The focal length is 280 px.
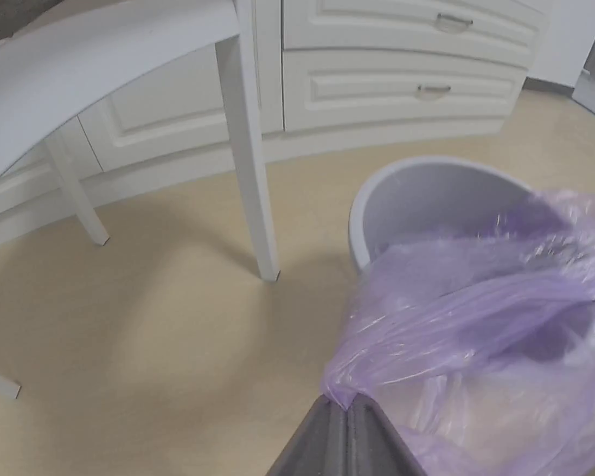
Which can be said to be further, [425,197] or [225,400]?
[225,400]

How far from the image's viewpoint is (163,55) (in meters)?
0.133

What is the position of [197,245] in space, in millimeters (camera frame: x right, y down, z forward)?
(-183, 12, 511)

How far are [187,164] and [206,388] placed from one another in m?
0.466

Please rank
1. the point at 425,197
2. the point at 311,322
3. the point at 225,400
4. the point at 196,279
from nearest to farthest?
the point at 425,197 → the point at 225,400 → the point at 311,322 → the point at 196,279

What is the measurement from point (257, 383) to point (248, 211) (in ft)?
0.728

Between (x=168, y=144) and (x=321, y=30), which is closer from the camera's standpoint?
(x=321, y=30)

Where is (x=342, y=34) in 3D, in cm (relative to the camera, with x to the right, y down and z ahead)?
(7.6, -40.6, 48.8)

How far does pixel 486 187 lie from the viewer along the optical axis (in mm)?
259

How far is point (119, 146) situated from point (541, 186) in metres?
1.067

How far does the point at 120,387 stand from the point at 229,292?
216mm

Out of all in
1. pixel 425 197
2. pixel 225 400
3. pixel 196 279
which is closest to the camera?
pixel 425 197

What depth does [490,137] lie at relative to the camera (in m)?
0.816

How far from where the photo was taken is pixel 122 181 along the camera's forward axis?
1.916ft

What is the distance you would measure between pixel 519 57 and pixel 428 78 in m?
0.351

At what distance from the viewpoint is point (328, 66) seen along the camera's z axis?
0.535m

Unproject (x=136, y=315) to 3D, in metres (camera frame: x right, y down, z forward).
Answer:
(-0.260, 0.119, 0.418)

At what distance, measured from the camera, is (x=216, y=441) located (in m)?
0.296

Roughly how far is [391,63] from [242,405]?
28.01 inches

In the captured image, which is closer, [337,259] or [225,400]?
[225,400]

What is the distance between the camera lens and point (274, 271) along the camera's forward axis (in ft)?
1.400

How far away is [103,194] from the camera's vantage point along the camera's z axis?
1.927ft

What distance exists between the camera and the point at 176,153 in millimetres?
583
